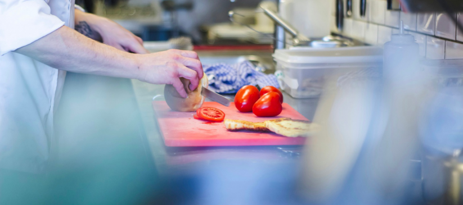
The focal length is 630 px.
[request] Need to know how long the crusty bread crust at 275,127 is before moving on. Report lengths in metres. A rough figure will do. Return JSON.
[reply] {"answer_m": 0.2}
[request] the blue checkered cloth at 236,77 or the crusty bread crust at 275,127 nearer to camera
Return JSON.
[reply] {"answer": "crusty bread crust"}
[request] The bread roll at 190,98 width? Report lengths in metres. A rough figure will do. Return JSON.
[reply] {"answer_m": 0.1}
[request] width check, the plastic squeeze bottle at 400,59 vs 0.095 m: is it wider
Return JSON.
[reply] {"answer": false}
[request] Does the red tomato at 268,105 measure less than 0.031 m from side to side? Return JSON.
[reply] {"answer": false}
